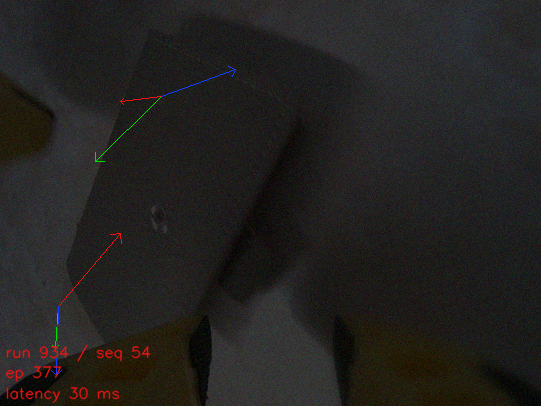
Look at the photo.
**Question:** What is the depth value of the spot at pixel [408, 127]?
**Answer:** Maybe 3.7 in.

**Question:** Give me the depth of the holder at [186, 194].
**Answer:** That's 4.0 in.

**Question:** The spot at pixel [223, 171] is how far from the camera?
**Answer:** Around 3.7 in.

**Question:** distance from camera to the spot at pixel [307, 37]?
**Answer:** Around 4.3 in.

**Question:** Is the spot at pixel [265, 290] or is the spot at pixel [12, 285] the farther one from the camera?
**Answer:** I'd go with the spot at pixel [12, 285].

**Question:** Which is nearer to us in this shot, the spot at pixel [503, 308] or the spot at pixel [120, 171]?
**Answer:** It looks like the spot at pixel [503, 308] is nearer.

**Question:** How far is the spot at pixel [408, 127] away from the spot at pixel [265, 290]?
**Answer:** approx 2.8 in

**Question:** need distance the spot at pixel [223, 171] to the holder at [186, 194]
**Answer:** Approximately 0.6 in.

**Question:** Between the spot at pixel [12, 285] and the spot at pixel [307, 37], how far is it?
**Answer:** Roughly 9.0 in in a straight line.

